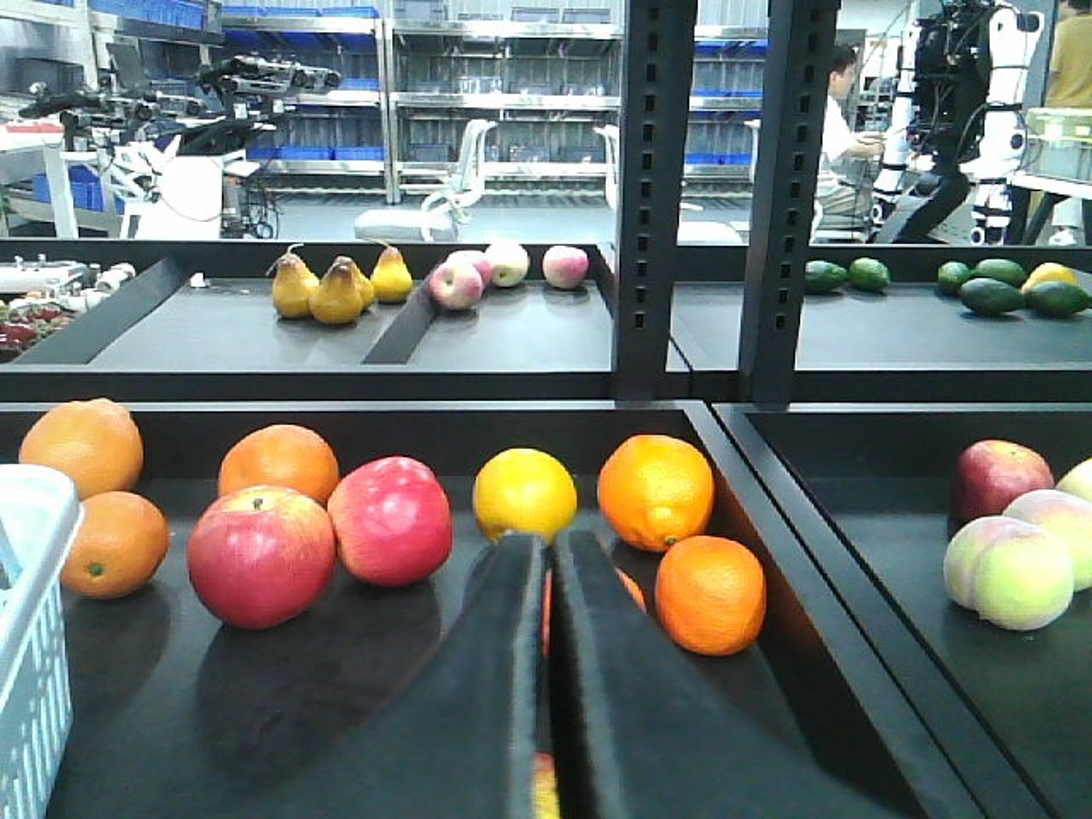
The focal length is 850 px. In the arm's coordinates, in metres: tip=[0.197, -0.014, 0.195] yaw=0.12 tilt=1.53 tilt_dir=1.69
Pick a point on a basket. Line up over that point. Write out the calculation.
Basket: pixel (40, 504)
Where the gripper would land: below the picture
Gap right in the picture ≈ -0.252 m
Gap up in the picture ≈ 0.301 m
Picture right, in the arm's axes = (cos(yaw), sin(yaw)) = (cos(0.12), sin(0.12)) = (0.993, 0.120)
Picture up, in the arm's axes = (-sin(yaw), cos(yaw)) = (-0.120, 0.993)
Move = gap right × picture right + gap up × picture up = -0.252 × (0.993, 0.120) + 0.301 × (-0.120, 0.993) = (-0.286, 0.269) m
Goal = tip + move = (0.197, -0.014) + (-0.286, 0.269) = (-0.089, 0.255) m
Distance to move = √((-0.286)² + 0.269²) = 0.393 m
Lined up already (within 0.02 m)? 0.393 ≥ 0.02, so no
